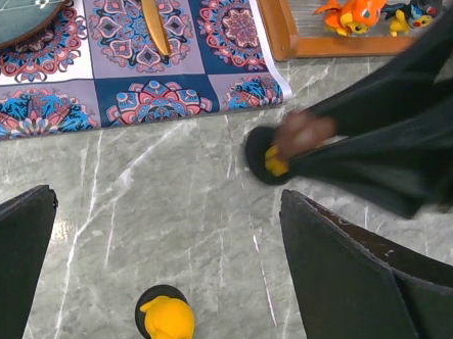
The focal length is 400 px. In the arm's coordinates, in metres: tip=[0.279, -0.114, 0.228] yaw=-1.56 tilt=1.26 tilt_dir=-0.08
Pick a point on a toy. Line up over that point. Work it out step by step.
Toy: at (358, 14)
Where the gripper would land: (110, 255)
Gap right in the picture ≈ 0.225 m
Gap up in the picture ≈ 0.241 m
Picture right, in the arm's axes = (cos(yaw), sin(yaw)) = (cos(-1.56), sin(-1.56)) = (0.011, -1.000)
Picture up, in the arm's axes = (-sin(yaw), cos(yaw)) = (1.000, 0.011)
Move = gap right * picture right + gap up * picture up = 0.225 * (0.011, -1.000) + 0.241 * (1.000, 0.011) = (0.243, -0.222) m
New position = tip + move = (0.279, -0.114) + (0.243, -0.222) = (0.522, -0.336) m
Length of the move = sqrt(0.243^2 + (-0.222)^2) = 0.329 m
Lined up before moving (within 0.02 m)? 0.329 >= 0.02, so no
